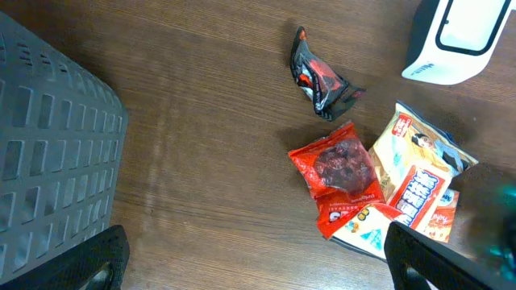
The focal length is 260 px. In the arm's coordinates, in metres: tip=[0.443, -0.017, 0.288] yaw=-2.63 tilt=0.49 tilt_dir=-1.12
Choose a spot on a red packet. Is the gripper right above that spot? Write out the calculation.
Red packet: at (339, 174)
Where the gripper would land: (250, 173)
Error right in the image ~ 0.122 m
Error up in the image ~ 0.004 m
Image right, in the arm's axes = (cos(yaw), sin(yaw)) = (cos(-2.63), sin(-2.63)) = (-0.872, -0.490)
Image up, in the arm's axes = (-sin(yaw), cos(yaw)) = (0.490, -0.872)
Move = error right * image right + error up * image up = 0.122 * (-0.872, -0.490) + 0.004 * (0.490, -0.872) = (-0.104, -0.063) m
Target = tip + move = (0.443, -0.017) + (-0.104, -0.063) = (0.339, -0.080) m
Distance to move = sqrt((-0.104)**2 + (-0.063)**2) = 0.122 m
Lined up (within 0.02 m)? 0.122 >= 0.02, so no
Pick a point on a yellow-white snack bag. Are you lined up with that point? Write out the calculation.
Yellow-white snack bag: at (411, 189)
Where the gripper would land: (250, 173)
Error right in the image ~ 0.214 m
Error up in the image ~ -0.015 m
Image right, in the arm's axes = (cos(yaw), sin(yaw)) = (cos(-2.63), sin(-2.63)) = (-0.872, -0.490)
Image up, in the arm's axes = (-sin(yaw), cos(yaw)) = (0.490, -0.872)
Move = error right * image right + error up * image up = 0.214 * (-0.872, -0.490) + (-0.015) * (0.490, -0.872) = (-0.194, -0.092) m
Target = tip + move = (0.443, -0.017) + (-0.194, -0.092) = (0.249, -0.109) m
Distance to move = sqrt((-0.194)**2 + (-0.092)**2) = 0.215 m
Lined up (within 0.02 m)? 0.215 >= 0.02, so no
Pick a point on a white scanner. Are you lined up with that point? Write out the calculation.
White scanner: at (463, 36)
Where the gripper would land: (250, 173)
Error right in the image ~ 0.270 m
Error up in the image ~ 0.184 m
Image right, in the arm's axes = (cos(yaw), sin(yaw)) = (cos(-2.63), sin(-2.63)) = (-0.872, -0.490)
Image up, in the arm's axes = (-sin(yaw), cos(yaw)) = (0.490, -0.872)
Move = error right * image right + error up * image up = 0.270 * (-0.872, -0.490) + 0.184 * (0.490, -0.872) = (-0.145, -0.293) m
Target = tip + move = (0.443, -0.017) + (-0.145, -0.293) = (0.298, -0.310) m
Distance to move = sqrt((-0.145)**2 + (-0.293)**2) = 0.327 m
Lined up (within 0.02 m)? 0.327 >= 0.02, so no
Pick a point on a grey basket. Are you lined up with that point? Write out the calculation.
Grey basket: at (48, 145)
Where the gripper would land: (250, 173)
Error right in the image ~ -0.162 m
Error up in the image ~ 0.035 m
Image right, in the arm's axes = (cos(yaw), sin(yaw)) = (cos(-2.63), sin(-2.63)) = (-0.872, -0.490)
Image up, in the arm's axes = (-sin(yaw), cos(yaw)) = (0.490, -0.872)
Move = error right * image right + error up * image up = -0.162 * (-0.872, -0.490) + 0.035 * (0.490, -0.872) = (0.158, 0.049) m
Target = tip + move = (0.443, -0.017) + (0.158, 0.049) = (0.601, 0.032) m
Distance to move = sqrt(0.158**2 + 0.049**2) = 0.165 m
Lined up (within 0.02 m)? 0.165 >= 0.02, so no
